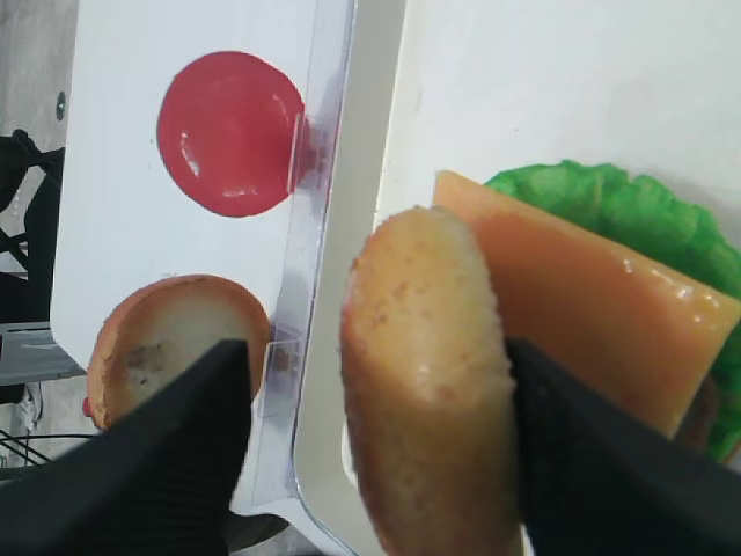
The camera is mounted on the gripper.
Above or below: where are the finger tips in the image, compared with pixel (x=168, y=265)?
Below.

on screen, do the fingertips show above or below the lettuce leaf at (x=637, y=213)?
Below.

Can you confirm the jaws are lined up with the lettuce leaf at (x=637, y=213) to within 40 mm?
No.

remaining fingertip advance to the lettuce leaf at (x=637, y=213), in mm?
59 mm.

